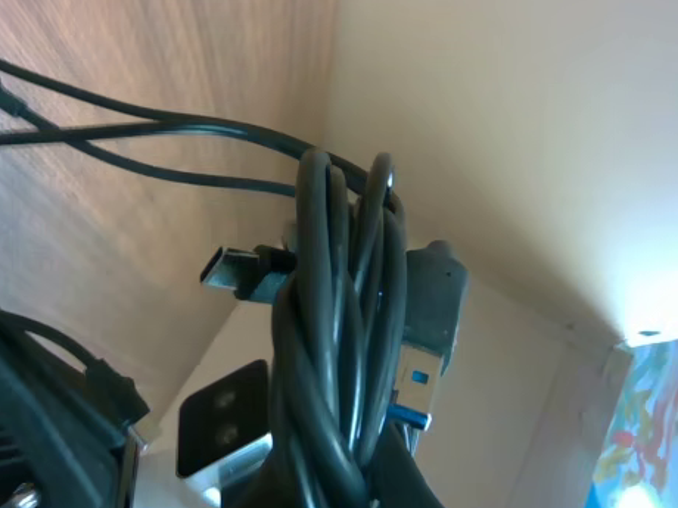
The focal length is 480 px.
### Would the wooden table seen at (x=92, y=240) be more than 30 in from the camera in this shot? (yes/no)
No

### Figure out whether the spot at (x=161, y=246) or the spot at (x=49, y=267) is nearer the camera. Use a full sentence.
Of the spot at (x=49, y=267) and the spot at (x=161, y=246), the camera is closer to the spot at (x=49, y=267).

### Is it the spot at (x=218, y=61) or the spot at (x=479, y=448) that's closer to the camera? Use a full sentence.
Between the spot at (x=218, y=61) and the spot at (x=479, y=448), the one closer to the camera is the spot at (x=218, y=61).

